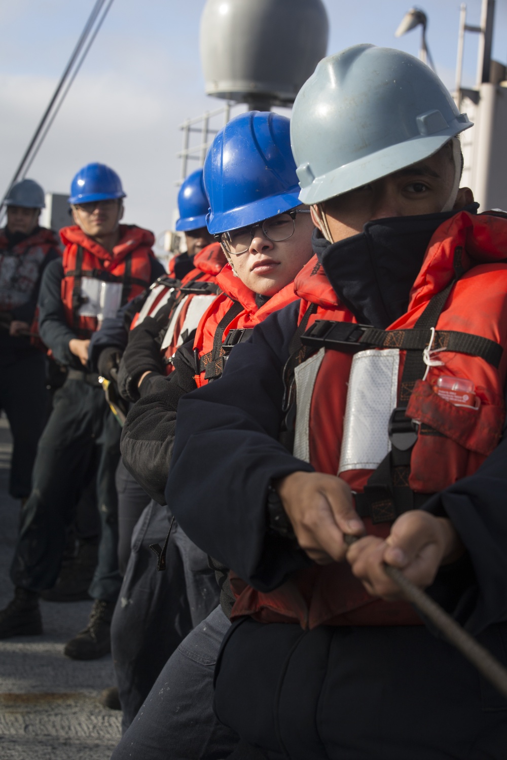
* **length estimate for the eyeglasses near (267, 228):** 0.15 metres
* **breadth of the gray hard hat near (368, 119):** 0.21 metres
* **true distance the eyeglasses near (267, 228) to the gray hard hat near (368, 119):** 0.52 metres
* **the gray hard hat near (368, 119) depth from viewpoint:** 1.64 metres
